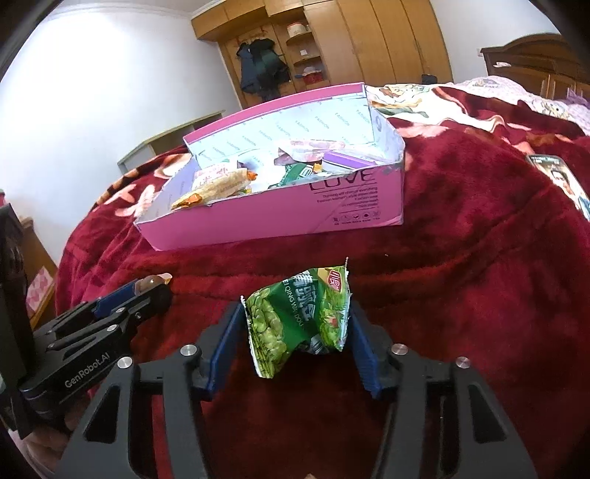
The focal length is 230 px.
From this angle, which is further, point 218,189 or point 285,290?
point 218,189

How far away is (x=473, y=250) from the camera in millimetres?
106

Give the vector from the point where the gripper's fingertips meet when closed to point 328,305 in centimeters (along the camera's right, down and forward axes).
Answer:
(1.4, -1.1, -3.0)

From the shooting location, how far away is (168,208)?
0.890ft

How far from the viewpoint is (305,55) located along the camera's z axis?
2.302 m

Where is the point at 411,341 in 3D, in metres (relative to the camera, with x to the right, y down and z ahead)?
(0.056, 0.045, 0.092)

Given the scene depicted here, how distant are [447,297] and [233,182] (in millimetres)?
201

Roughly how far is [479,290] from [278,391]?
0.115 m

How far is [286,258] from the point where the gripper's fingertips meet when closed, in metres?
0.042

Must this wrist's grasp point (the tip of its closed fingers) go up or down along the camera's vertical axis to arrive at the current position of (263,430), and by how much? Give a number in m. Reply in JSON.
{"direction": "down", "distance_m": 0.046}

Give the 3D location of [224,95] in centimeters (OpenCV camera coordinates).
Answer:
(-100.4, -214.4, 256.7)

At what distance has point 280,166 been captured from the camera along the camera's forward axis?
8.26 inches

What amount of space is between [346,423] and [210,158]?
36.4 cm

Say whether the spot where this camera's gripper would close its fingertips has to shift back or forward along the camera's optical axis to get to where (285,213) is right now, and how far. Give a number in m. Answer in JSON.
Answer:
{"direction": "forward", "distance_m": 0.039}

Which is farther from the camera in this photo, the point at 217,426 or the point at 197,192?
the point at 197,192

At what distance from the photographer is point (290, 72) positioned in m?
2.514

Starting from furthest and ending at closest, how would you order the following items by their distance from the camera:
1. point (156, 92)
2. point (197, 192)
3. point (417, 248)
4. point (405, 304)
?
point (156, 92), point (197, 192), point (417, 248), point (405, 304)

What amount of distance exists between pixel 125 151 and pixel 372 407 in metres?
1.977

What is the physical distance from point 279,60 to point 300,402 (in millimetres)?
3508

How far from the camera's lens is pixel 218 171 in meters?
0.266

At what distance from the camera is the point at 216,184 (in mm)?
194

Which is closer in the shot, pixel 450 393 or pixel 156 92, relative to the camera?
pixel 450 393

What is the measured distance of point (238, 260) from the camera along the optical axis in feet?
0.555

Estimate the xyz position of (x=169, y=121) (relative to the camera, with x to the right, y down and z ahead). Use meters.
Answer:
(-1.211, -1.216, 1.693)

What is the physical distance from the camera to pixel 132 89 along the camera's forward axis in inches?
47.41

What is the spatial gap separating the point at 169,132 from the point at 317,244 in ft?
5.522

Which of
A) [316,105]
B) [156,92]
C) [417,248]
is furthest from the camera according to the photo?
[156,92]
